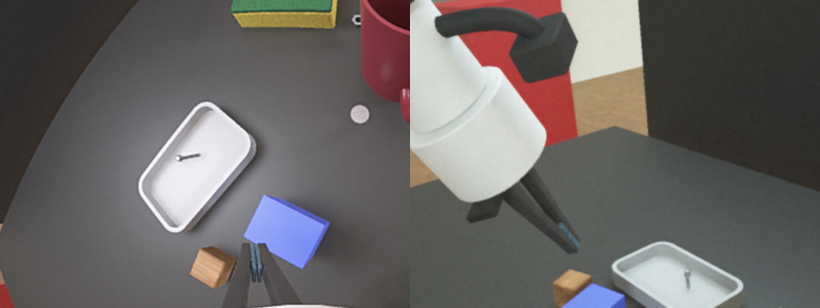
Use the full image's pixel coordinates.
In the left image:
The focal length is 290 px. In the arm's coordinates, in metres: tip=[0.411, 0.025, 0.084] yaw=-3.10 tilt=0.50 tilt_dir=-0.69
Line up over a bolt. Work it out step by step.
Bolt: pixel (181, 158)
Spot straight below the gripper: (276, 241)
Offset right in the image ≈ -0.118 m
Offset up in the image ≈ 0.080 m
Image right, in the arm's axes = (cos(yaw), sin(yaw)) = (cos(-3.10), sin(-3.10)) = (-0.999, -0.042)
Image up, in the arm's axes = (-sin(yaw), cos(yaw)) = (0.042, -0.999)
Move = offset right * image right + offset up * image up = -0.118 * (-0.999, -0.042) + 0.080 * (0.042, -0.999) = (0.121, -0.075) m
Target = tip + move = (0.411, 0.025) + (0.121, -0.075) = (0.532, -0.050) m
Distance to move = sqrt(0.121^2 + (-0.075)^2) = 0.142 m
Lined up already (within 0.02 m)? 0.142 >= 0.02, so no
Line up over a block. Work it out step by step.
Block: pixel (286, 229)
Spot straight below the gripper: (276, 241)
Offset right in the image ≈ 0.007 m
Offset up in the image ≈ 0.009 m
Image right, in the arm's axes = (cos(yaw), sin(yaw)) = (cos(-3.10), sin(-3.10)) = (-0.999, -0.042)
Image up, in the arm's axes = (-sin(yaw), cos(yaw)) = (0.042, -0.999)
Move = offset right * image right + offset up * image up = 0.007 * (-0.999, -0.042) + 0.009 * (0.042, -0.999) = (-0.007, -0.009) m
Target = tip + move = (0.411, 0.025) + (-0.007, -0.009) = (0.404, 0.016) m
Distance to move = sqrt((-0.007)^2 + (-0.009)^2) = 0.011 m
Lined up already (within 0.02 m)? 0.011 < 0.02, so yes
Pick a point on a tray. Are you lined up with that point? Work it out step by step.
Tray: pixel (196, 174)
Spot straight below the gripper: (276, 241)
Offset right in the image ≈ -0.101 m
Offset up in the image ≈ 0.062 m
Image right, in the arm's axes = (cos(yaw), sin(yaw)) = (cos(-3.10), sin(-3.10)) = (-0.999, -0.042)
Image up, in the arm's axes = (-sin(yaw), cos(yaw)) = (0.042, -0.999)
Move = offset right * image right + offset up * image up = -0.101 * (-0.999, -0.042) + 0.062 * (0.042, -0.999) = (0.104, -0.058) m
Target = tip + move = (0.411, 0.025) + (0.104, -0.058) = (0.515, -0.033) m
Distance to move = sqrt(0.104^2 + (-0.058)^2) = 0.119 m
Lined up (within 0.02 m)? 0.119 >= 0.02, so no
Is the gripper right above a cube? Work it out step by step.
Cube: pixel (213, 266)
Spot straight below the gripper: (276, 241)
Offset right in the image ≈ -0.067 m
Offset up in the image ≈ -0.029 m
Image right, in the arm's axes = (cos(yaw), sin(yaw)) = (cos(-3.10), sin(-3.10)) = (-0.999, -0.042)
Image up, in the arm's axes = (-sin(yaw), cos(yaw)) = (0.042, -0.999)
Move = offset right * image right + offset up * image up = -0.067 * (-0.999, -0.042) + (-0.029) * (0.042, -0.999) = (0.066, 0.032) m
Target = tip + move = (0.411, 0.025) + (0.066, 0.032) = (0.477, 0.057) m
Distance to move = sqrt(0.066^2 + 0.032^2) = 0.073 m
Lined up (within 0.02 m)? 0.073 >= 0.02, so no
